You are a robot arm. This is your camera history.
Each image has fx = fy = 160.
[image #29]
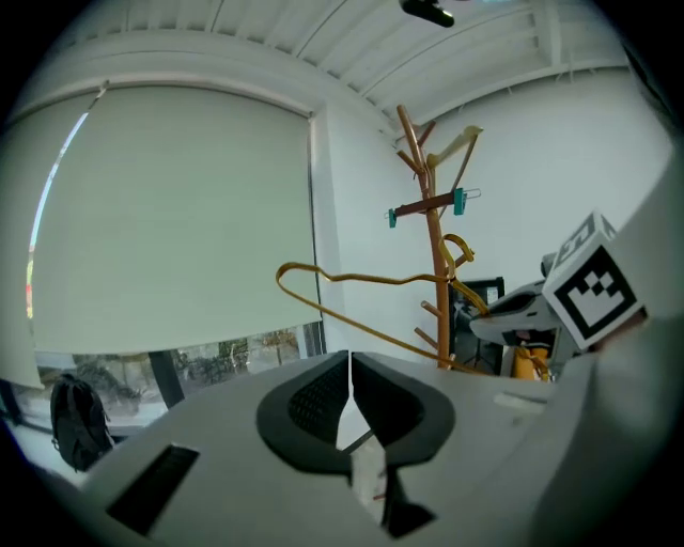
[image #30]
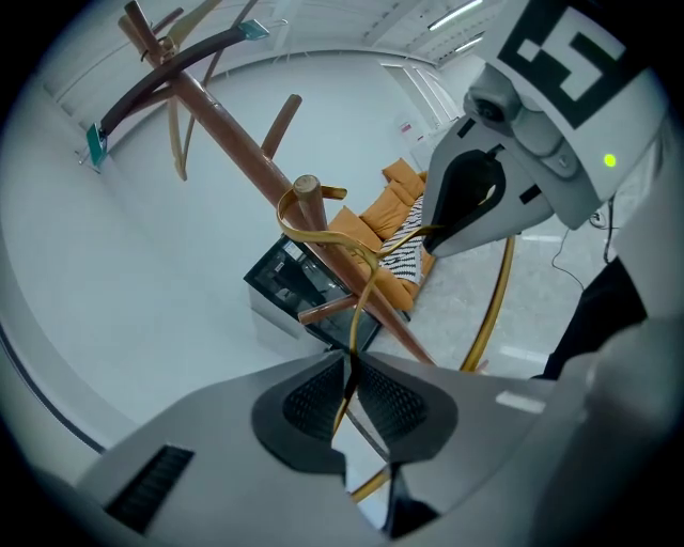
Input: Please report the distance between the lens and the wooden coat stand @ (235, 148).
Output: 4.8 in
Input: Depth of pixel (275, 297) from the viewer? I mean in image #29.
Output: 32.2 in
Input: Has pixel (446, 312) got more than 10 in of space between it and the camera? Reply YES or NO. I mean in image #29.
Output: YES
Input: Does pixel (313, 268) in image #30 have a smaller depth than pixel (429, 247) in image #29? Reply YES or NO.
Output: YES
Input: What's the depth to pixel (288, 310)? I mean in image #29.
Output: 33.8 in
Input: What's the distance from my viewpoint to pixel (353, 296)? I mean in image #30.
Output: 8.8 in
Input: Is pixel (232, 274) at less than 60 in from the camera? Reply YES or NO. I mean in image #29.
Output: YES
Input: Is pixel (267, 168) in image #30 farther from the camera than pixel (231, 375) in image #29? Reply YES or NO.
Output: NO
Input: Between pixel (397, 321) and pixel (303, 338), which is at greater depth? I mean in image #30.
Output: Pixel (303, 338)
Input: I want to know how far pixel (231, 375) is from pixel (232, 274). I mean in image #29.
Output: 26.9 in
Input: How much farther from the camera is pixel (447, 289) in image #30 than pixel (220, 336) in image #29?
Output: 20.6 in
